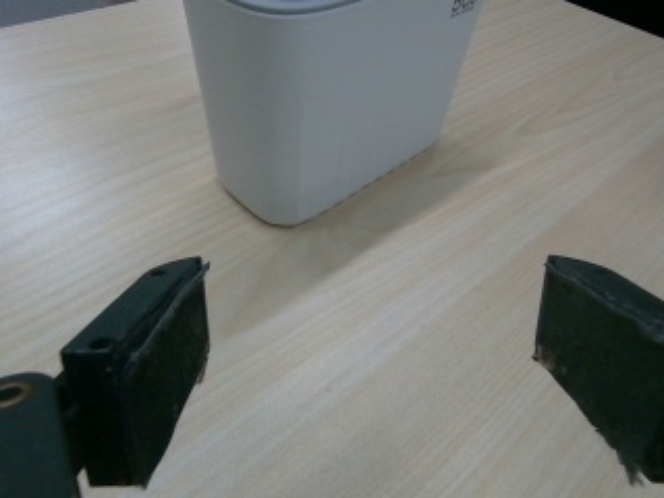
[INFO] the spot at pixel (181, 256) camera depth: 22.2 centimetres
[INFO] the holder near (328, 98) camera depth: 18.6 centimetres
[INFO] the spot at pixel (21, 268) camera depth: 20.9 centimetres
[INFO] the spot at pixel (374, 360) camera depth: 19.2 centimetres
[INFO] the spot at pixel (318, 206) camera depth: 23.5 centimetres
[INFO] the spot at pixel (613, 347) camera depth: 7.5 centimetres
